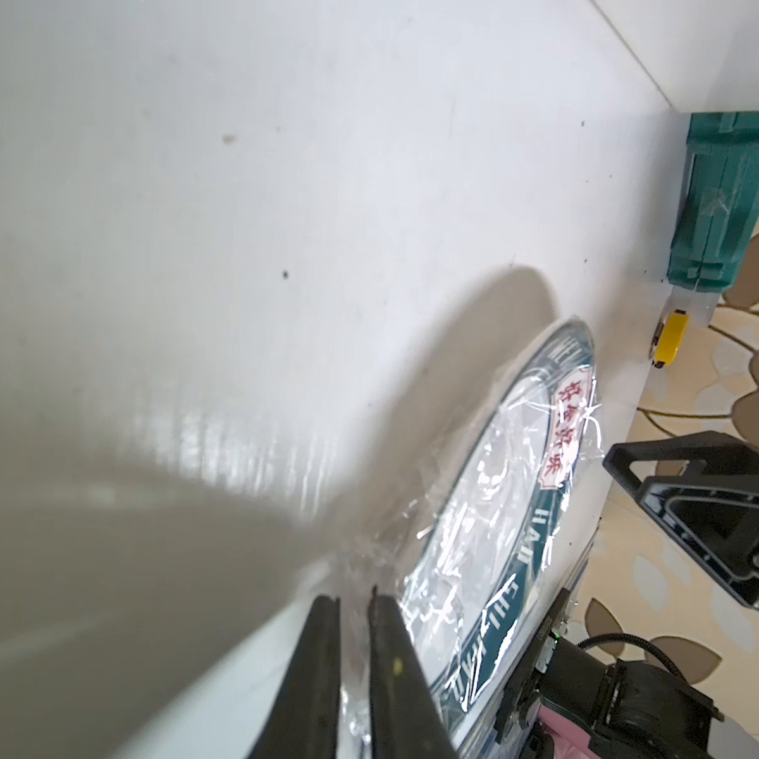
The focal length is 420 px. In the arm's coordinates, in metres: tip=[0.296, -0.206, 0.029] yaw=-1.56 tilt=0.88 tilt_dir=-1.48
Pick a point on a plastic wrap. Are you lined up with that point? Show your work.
Plastic wrap: pixel (469, 562)
Going straight down, the gripper lands at: (308, 580)
Error right in the picture ≈ 0.061 m
Error up in the picture ≈ -0.032 m (as if seen from straight overhead; perspective puts the point's pixel above the landing spot)
Picture right, in the arm's axes = (cos(yaw), sin(yaw)) = (cos(-1.56), sin(-1.56)) = (0.011, -1.000)
Picture up, in the arm's axes = (-sin(yaw), cos(yaw)) = (1.000, 0.011)
Move = error right × picture right + error up × picture up = 0.061 × (0.011, -1.000) + (-0.032) × (1.000, 0.011) = (-0.031, -0.061) m
New position = tip + move = (0.296, -0.206) + (-0.031, -0.061) = (0.265, -0.267) m
Distance to move = √((-0.031)² + (-0.061)²) = 0.068 m
Lined up (within 0.02 m)? 0.068 ≥ 0.02, so no
